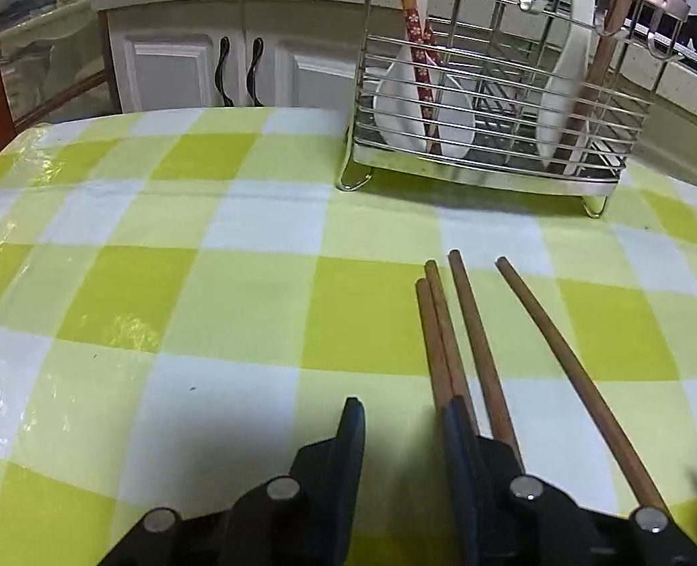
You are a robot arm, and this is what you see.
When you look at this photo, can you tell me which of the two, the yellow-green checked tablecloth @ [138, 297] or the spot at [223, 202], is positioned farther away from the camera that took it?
spot at [223, 202]
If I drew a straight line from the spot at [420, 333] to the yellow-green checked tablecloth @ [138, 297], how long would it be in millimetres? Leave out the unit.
119
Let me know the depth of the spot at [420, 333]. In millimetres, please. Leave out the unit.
155
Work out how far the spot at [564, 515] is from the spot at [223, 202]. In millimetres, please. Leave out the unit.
200
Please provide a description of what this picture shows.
A black gripper is positioned over a table with a checked cloth, on which several brown chopsticks lie in front of a metal rack holding white spoons and other utensils, with cabinets in the background.
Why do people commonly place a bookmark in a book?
A bookmark allows a reader to return easily to the page where reading stopped.
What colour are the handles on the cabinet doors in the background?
The cabinet door handles are black.
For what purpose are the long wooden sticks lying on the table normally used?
They are normally used for picking up and eating food.
